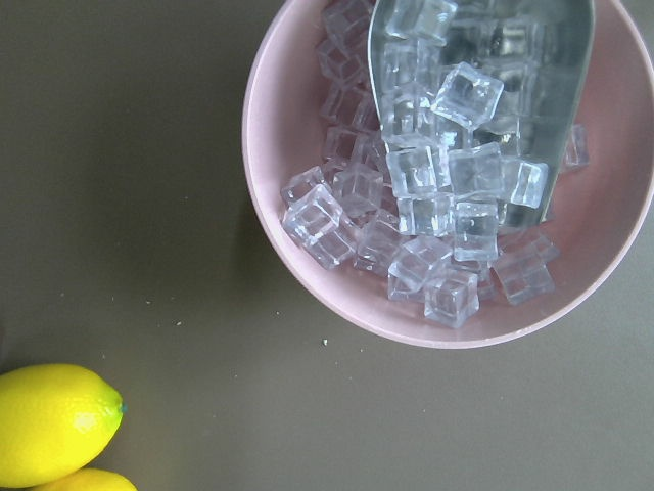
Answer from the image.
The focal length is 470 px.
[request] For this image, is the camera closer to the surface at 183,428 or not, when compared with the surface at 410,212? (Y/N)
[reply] N.
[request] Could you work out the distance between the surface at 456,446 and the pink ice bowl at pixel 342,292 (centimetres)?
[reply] 16.5 centimeters.
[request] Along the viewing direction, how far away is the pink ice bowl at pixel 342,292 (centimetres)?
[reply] 25.0 centimeters.
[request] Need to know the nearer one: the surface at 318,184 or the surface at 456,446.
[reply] The surface at 318,184.
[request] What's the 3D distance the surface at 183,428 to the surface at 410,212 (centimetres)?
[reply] 21.5 centimeters.
